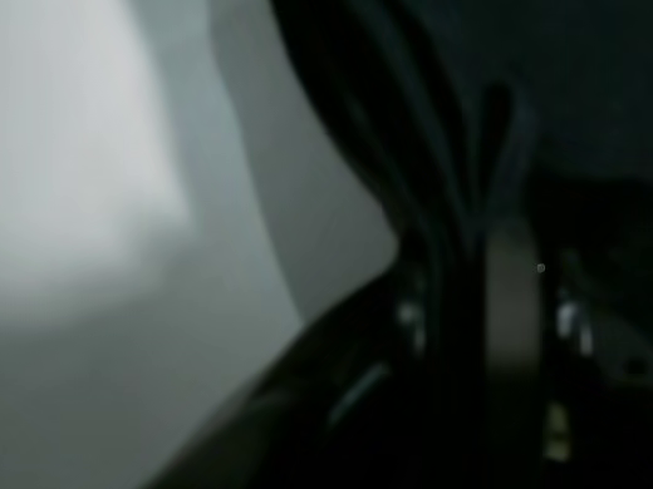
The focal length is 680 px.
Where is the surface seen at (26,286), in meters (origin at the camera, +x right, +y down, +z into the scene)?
(-0.051, 0.008, 0.134)

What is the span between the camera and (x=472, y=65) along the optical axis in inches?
4.63

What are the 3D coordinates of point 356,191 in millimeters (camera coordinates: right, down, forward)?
(6, -10, 130)

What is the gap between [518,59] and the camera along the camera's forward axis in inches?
4.80

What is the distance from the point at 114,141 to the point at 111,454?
5.6 cm

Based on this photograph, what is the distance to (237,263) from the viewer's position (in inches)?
5.14

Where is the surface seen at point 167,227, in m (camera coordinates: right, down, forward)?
(-0.027, -0.003, 0.132)

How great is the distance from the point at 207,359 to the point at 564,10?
0.092 m

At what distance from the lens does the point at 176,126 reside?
134 millimetres

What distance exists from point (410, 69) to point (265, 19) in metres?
0.035

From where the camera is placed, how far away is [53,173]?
13.5 cm

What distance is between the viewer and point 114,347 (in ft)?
0.430

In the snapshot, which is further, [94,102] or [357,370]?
[94,102]

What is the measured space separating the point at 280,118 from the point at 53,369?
0.060 m

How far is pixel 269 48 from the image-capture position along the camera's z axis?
0.439 ft

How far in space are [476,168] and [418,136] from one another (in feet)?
0.035

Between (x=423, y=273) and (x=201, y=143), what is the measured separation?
53 mm

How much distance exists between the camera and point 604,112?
0.123 m

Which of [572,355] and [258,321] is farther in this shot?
[258,321]

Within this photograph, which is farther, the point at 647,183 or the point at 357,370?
the point at 647,183

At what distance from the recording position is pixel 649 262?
11.8 centimetres
